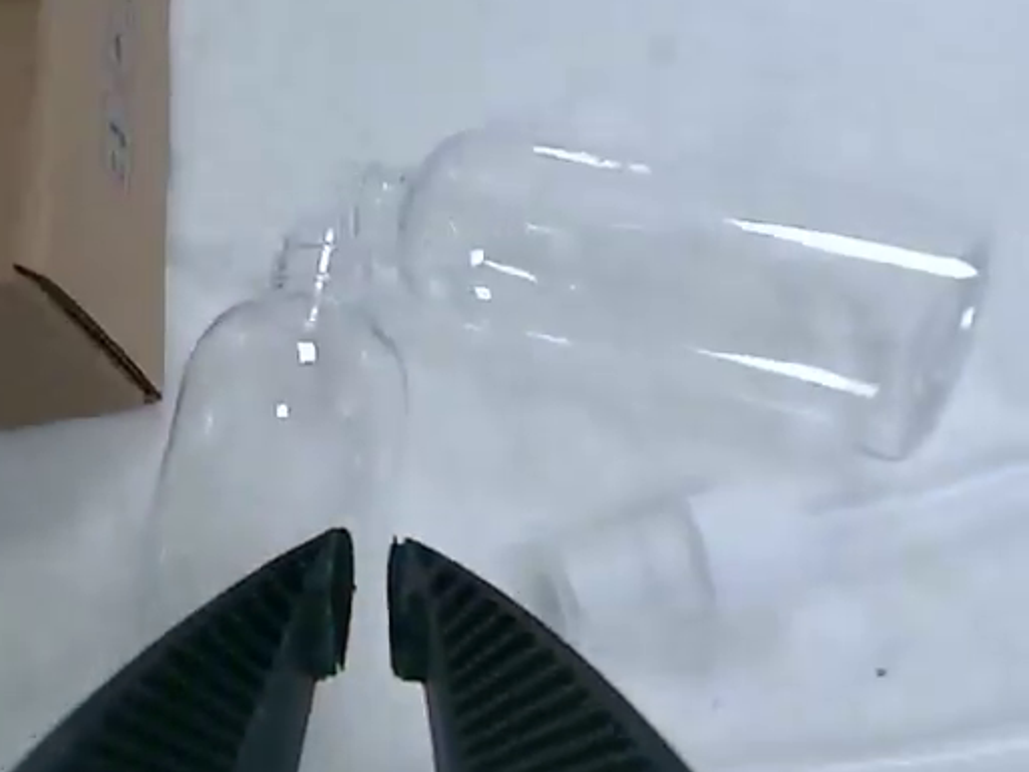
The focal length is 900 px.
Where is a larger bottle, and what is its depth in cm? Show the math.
Position in the image: (805, 299)
Endpoints: (363, 198), (967, 346)
Apparent size = sqrt((967 - 363)^2 + (346 - 198)^2) = 622 px
Physical size ≈ 14.4 cm
Distance from the camera = focal length * physical size / apparent size = 900 * 14.4 / 622 = 20.8 cm
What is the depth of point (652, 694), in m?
0.17
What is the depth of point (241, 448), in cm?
20.5
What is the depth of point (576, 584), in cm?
18.0
